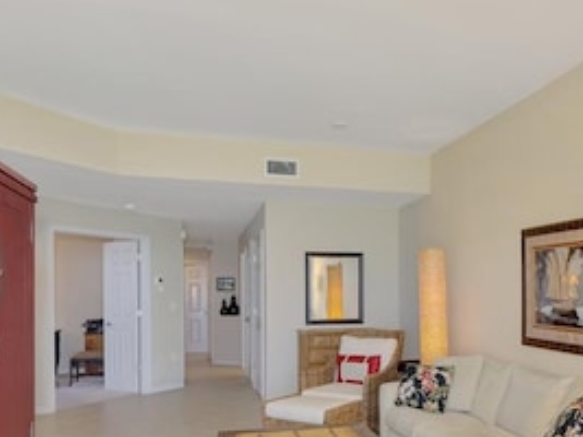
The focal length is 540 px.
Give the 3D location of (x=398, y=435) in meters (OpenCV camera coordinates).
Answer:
(0.81, 1.63, 3.78)

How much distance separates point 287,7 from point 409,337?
4.07 meters

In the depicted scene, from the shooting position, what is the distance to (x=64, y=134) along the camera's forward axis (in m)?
4.63

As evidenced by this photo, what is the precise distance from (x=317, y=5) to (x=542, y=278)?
2280 mm

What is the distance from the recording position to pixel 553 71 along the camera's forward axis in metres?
3.45

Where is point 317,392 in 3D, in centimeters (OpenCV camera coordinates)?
(26, 161, 477)

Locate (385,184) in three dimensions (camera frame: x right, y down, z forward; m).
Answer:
(1.01, -0.32, 5.57)

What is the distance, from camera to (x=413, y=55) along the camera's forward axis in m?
3.34

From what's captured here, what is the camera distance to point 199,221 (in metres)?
7.98

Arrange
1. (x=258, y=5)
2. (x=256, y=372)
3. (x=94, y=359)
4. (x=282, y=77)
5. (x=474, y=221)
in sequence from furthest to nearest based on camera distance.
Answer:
(x=94, y=359) > (x=256, y=372) > (x=474, y=221) > (x=282, y=77) > (x=258, y=5)

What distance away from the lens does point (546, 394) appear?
2.97 meters

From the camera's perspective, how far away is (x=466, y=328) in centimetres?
466

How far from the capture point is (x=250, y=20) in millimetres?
3016

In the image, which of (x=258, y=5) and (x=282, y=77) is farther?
(x=282, y=77)

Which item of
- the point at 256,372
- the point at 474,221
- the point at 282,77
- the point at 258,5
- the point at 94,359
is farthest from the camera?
the point at 94,359

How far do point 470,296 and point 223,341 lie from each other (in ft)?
22.3

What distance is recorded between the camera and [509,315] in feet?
13.0

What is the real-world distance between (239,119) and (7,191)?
2.48 m

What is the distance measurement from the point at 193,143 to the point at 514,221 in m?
2.92

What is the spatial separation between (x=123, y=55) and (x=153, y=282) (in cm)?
436

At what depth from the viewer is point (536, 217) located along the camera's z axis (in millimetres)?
3686

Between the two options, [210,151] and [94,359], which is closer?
[210,151]
